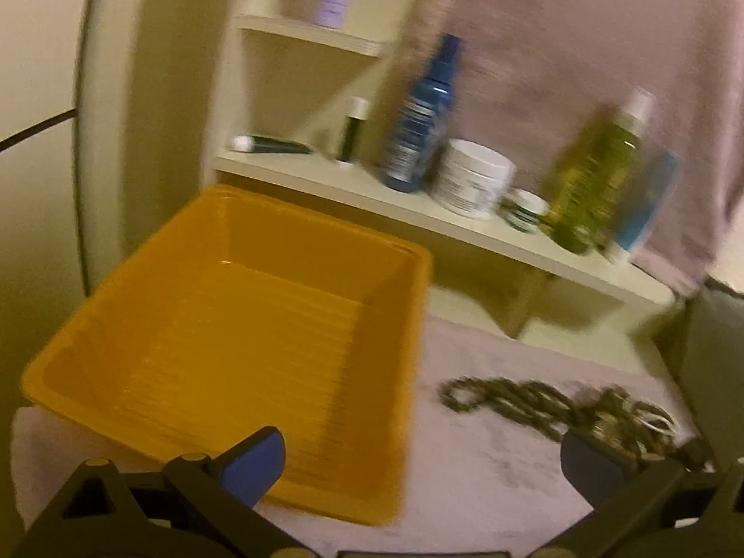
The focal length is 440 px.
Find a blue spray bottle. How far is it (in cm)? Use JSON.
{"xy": [420, 130], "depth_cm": 38.6}
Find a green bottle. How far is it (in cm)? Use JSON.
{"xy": [586, 203], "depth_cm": 44.6}
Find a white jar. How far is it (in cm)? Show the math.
Position in the image: (473, 178)
Edge pixels: (440, 166), (502, 193)
Apparent size = √((502 - 440)² + (193 - 166)²) = 68 px
Physical size ≈ 6.8 cm
Distance = focal length · physical size / apparent size = 440 · 6.8 / 68 = 44.0 cm
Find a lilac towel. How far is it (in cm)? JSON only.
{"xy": [559, 27], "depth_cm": 36.8}
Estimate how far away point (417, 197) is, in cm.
42.7
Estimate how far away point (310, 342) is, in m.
0.37
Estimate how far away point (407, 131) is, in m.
0.39
